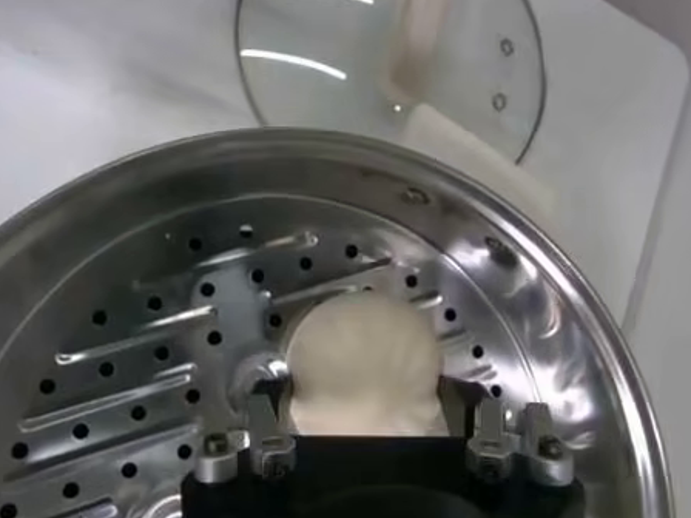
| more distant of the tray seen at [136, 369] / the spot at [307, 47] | spot at [307, 47] |
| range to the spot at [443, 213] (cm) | 22 |
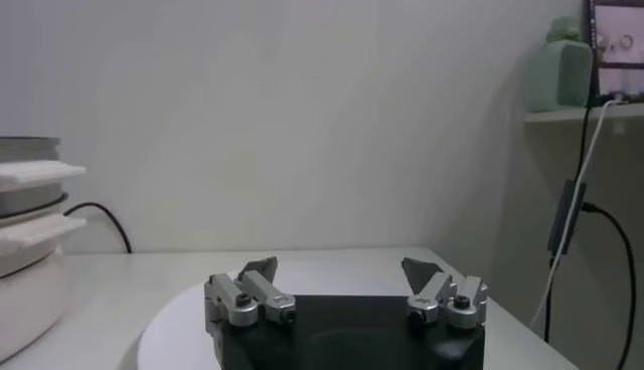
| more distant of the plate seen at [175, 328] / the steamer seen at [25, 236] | plate |
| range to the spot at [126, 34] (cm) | 57 |
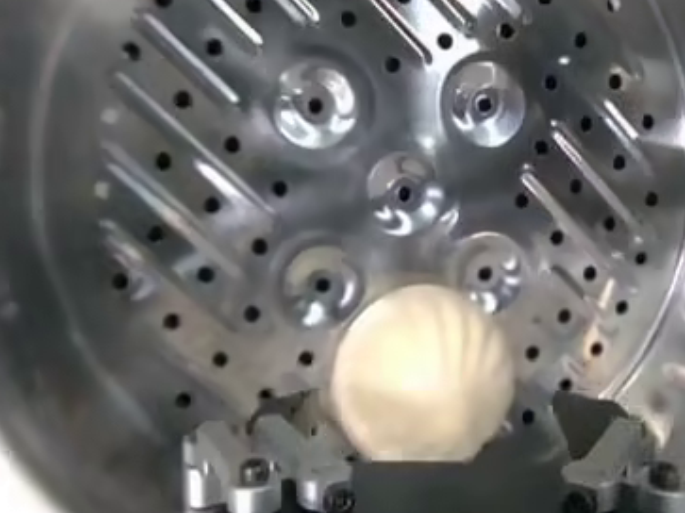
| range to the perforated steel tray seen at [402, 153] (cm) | 26 |
